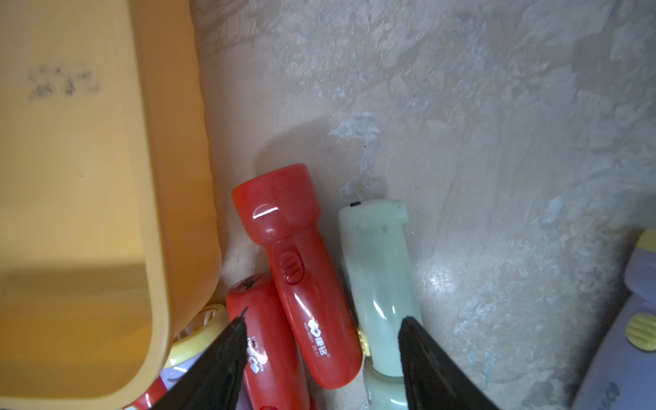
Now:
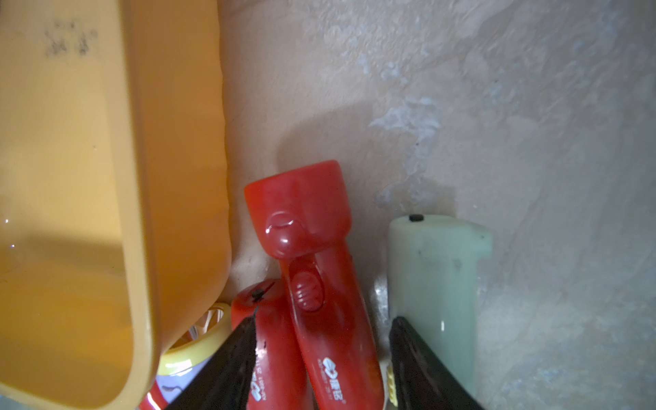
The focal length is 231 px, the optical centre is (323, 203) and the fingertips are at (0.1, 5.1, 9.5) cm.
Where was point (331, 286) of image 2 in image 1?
[309, 261]
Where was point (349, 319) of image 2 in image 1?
[326, 287]
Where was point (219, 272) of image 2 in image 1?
[212, 272]
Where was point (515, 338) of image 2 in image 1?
[456, 288]
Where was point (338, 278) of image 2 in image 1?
[313, 254]
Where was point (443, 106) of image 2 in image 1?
[380, 116]
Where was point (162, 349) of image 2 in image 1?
[171, 331]
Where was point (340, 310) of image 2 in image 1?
[318, 280]
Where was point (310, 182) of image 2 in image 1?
[283, 180]
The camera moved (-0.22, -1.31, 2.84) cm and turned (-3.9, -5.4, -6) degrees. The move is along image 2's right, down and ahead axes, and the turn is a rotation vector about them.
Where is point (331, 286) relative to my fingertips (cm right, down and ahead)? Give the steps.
In image 1: (309, 261)
Lens distortion: small
With the camera's turn undone = (309, 261) rotated by (3.9, 5.4, 6) degrees = (326, 244)
Disparity in y = 244 - 286 = -42 px
Pixels from centre = 244 - 203 = 41 px
Depth = (focal length · move down - pixels from centre · move ahead) / disparity = (231 · (-1.31) - 41 · 2.84) / (-42) = (-302.61 - 116.44) / (-42) = -419.05 / (-42) = 10.0 cm
Right of the camera ≈ 0.4 cm
Down from the camera ≈ 3.3 cm
From the fingertips = (right, down, depth) - fingertips = (0.4, 3.3, 10.0) - (0.1, 5.1, 9.5) = (0.3, -1.8, 0.5) cm
Between the fingers? maybe
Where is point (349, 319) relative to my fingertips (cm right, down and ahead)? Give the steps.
In image 1: (326, 287)
Lens distortion: small
With the camera's turn undone = (326, 287) rotated by (3.9, 5.4, 6) degrees = (340, 271)
Disparity in y = 271 - 319 = -48 px
Pixels from centre = 271 - 203 = 68 px
Depth = (focal length · move down - pixels from centre · move ahead) / disparity = (231 · (-1.31) - 68 · 2.84) / (-48) = (-302.61 - 193.12) / (-48) = -495.73 / (-48) = 10.3 cm
Right of the camera ≈ 1.2 cm
Down from the camera ≈ 4.8 cm
From the fingertips = (right, down, depth) - fingertips = (1.2, 4.8, 10.3) - (0.1, 5.1, 9.5) = (1.1, -0.3, 0.8) cm
Between the fingers? maybe
